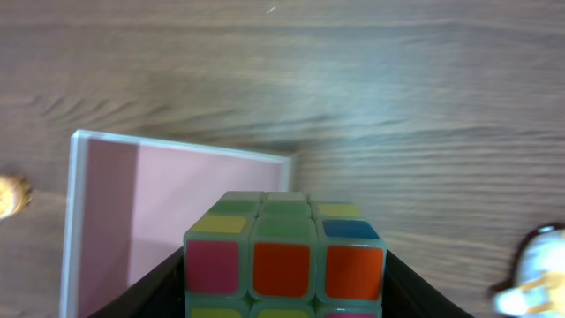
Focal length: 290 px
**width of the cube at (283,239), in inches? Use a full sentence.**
The cube at (283,239) is roughly 0.7in across.

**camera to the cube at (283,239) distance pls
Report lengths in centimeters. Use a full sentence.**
The distance from the camera to the cube at (283,239) is 7.8cm.

